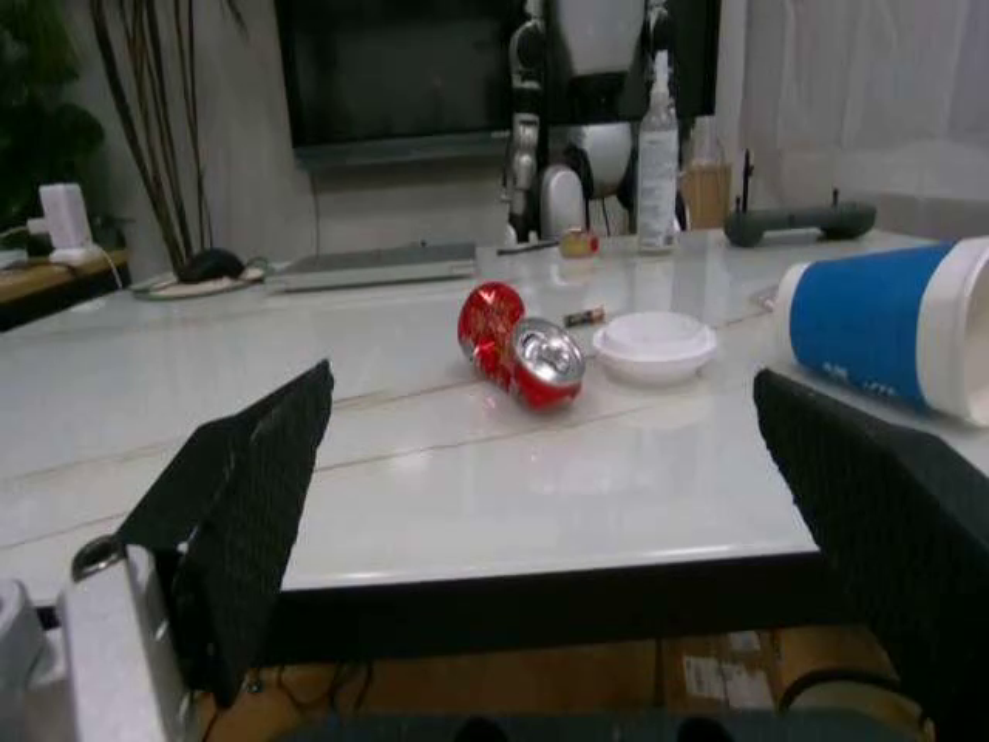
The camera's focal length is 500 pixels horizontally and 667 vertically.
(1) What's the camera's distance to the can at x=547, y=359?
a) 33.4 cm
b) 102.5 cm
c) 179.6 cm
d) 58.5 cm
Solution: a) 33.4 cm
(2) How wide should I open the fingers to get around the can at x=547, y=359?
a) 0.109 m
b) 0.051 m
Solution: b) 0.051 m
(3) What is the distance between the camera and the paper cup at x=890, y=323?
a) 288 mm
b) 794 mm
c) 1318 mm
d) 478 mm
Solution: a) 288 mm
